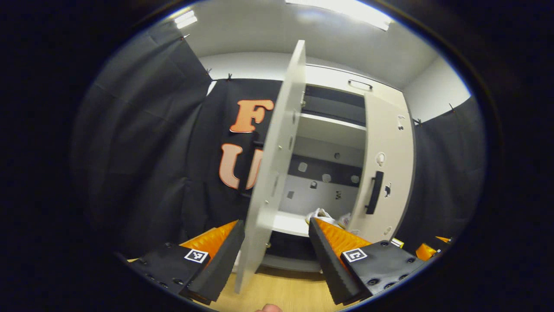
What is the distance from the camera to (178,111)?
2.155 ft

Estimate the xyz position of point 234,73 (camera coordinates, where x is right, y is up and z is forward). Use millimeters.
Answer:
(-433, 979, 1119)

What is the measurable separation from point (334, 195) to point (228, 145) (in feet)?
2.43

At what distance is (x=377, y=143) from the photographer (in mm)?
385

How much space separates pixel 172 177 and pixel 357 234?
38.81 inches

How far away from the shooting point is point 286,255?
1.456 feet

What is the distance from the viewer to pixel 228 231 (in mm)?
114

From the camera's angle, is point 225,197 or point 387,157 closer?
point 387,157

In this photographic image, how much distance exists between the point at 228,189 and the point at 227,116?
0.60 meters

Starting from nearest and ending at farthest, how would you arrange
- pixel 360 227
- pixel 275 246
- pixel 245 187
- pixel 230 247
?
pixel 230 247, pixel 360 227, pixel 275 246, pixel 245 187

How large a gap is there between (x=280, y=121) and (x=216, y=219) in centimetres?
103.2

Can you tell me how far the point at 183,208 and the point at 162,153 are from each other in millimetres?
463

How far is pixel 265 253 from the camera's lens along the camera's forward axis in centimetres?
44.1

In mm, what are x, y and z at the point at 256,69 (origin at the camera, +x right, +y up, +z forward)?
(-215, 1044, 1147)

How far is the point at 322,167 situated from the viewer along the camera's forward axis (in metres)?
0.65

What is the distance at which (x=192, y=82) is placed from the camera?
70.4cm

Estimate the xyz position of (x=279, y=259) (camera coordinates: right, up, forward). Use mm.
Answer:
(10, -457, 411)

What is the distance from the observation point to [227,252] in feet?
0.26

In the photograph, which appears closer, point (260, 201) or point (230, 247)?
point (230, 247)

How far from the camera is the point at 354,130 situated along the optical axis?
1.486ft

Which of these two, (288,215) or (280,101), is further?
(288,215)

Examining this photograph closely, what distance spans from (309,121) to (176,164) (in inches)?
31.72

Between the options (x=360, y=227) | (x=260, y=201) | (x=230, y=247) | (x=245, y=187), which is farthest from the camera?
(x=245, y=187)
